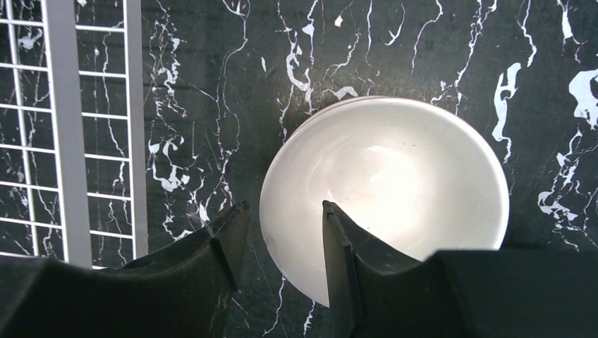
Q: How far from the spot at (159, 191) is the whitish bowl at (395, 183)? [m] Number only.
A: 0.182
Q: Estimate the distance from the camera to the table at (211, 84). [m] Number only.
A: 0.225
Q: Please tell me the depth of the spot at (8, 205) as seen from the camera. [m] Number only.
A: 0.262
